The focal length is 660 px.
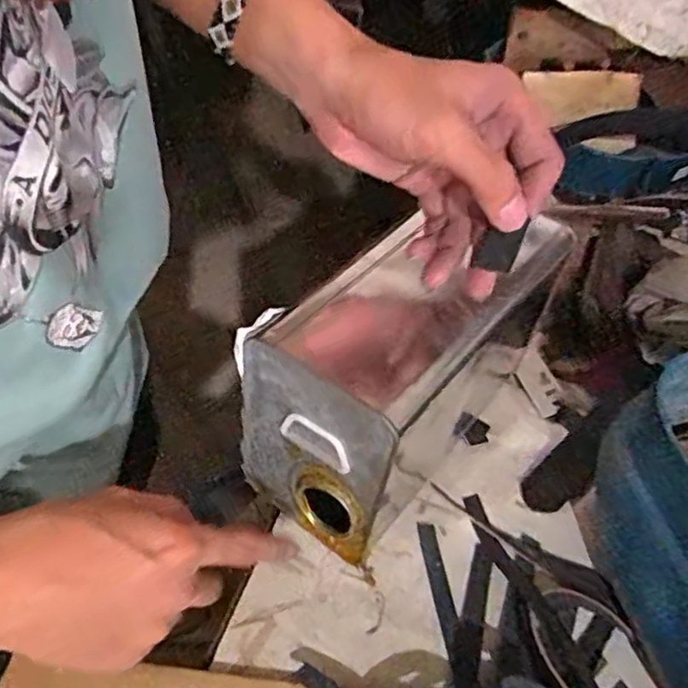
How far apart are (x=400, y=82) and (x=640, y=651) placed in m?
0.38

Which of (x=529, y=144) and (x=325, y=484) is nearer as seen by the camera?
(x=529, y=144)

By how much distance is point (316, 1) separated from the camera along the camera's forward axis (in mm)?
342

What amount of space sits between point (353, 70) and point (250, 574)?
1.022 feet

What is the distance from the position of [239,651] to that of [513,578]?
0.20 metres

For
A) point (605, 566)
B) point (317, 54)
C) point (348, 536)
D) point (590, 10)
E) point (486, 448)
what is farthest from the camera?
point (590, 10)

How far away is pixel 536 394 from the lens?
0.57 meters

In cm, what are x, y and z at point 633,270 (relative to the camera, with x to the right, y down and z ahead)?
(26.9, -6.6, 63.6)

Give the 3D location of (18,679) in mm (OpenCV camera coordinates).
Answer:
(-187, 193, 356)

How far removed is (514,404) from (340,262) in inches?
8.92

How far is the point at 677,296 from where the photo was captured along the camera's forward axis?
23.23 inches

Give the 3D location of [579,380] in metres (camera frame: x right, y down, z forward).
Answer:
(0.213, 0.035, 0.611)

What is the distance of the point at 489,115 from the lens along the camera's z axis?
34.2 cm

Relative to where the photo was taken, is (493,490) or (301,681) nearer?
(301,681)

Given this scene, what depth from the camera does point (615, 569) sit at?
47.5cm

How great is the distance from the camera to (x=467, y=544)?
0.48 metres

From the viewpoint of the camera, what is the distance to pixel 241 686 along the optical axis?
1.244 feet

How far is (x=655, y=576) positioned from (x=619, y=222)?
1.167 ft

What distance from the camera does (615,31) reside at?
83.7 centimetres

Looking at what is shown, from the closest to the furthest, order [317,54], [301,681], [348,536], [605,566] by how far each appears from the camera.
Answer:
1. [317,54]
2. [301,681]
3. [348,536]
4. [605,566]

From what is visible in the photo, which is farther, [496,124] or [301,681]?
[301,681]

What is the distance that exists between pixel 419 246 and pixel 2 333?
216mm

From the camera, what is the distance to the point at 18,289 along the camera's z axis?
0.28m
